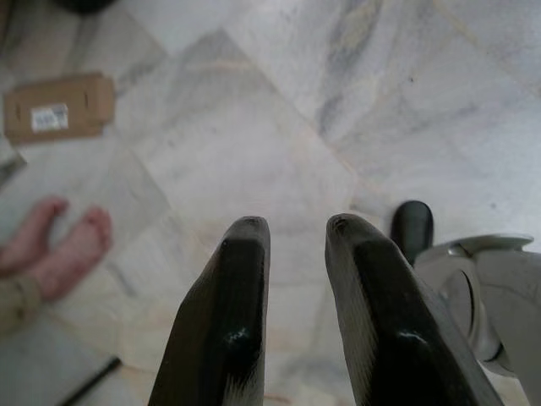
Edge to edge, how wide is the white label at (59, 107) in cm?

About 6.1 cm.

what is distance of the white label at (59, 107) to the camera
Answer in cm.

About 81.3 cm.

